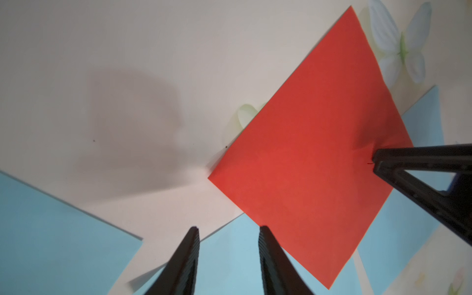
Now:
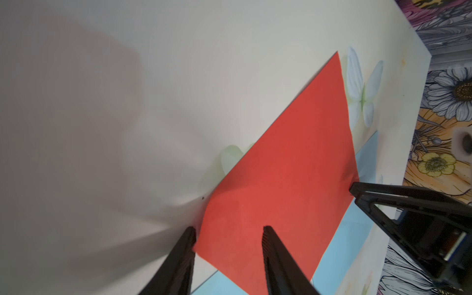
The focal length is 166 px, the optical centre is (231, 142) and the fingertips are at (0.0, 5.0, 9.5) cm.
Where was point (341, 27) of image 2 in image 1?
out of view
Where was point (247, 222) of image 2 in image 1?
[268, 175]
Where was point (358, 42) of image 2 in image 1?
out of view
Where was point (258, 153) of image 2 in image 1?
[272, 112]
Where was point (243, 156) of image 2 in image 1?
[256, 114]
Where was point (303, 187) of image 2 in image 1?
[328, 146]
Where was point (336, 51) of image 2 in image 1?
[350, 5]
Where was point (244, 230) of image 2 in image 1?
[266, 183]
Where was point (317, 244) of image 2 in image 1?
[356, 215]
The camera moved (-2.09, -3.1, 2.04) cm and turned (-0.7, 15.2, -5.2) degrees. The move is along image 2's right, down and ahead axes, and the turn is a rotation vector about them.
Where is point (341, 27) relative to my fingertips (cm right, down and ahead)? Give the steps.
Match in image 1: out of view, so can't triangulate
Depth ~ 15.4 cm
Right of the camera ~ 10.3 cm
Down from the camera ~ -10.0 cm
Offset = (right, down, depth) - fingertips = (10.3, -10.0, 15.4) - (0.0, 5.0, 9.5) = (10.3, -15.0, 5.9) cm
Between the fingers? no
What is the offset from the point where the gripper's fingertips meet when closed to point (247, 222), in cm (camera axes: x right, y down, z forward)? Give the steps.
Match in image 1: (268, 175)
Lens distortion: small
Without the rotation = (268, 175) rotated by (0.7, -15.2, 5.2) degrees = (220, 173)
Disparity in y = 173 - 222 = -49 px
Pixels from centre = 173 - 142 = 31 px
Depth = (focal length * move down - pixels from centre * move ahead) / disparity = (166 * (-3.1) - 31 * 2.04) / (-49) = (-514.6 - 63.24) / (-49) = -577.84 / (-49) = 11.8 cm
Right of the camera ~ 1.2 cm
Down from the camera ~ 5.3 cm
Offset = (right, down, depth) - fingertips = (1.2, 5.3, 11.8) - (0.0, 5.0, 9.5) = (1.2, 0.3, 2.3) cm
Between the fingers? no
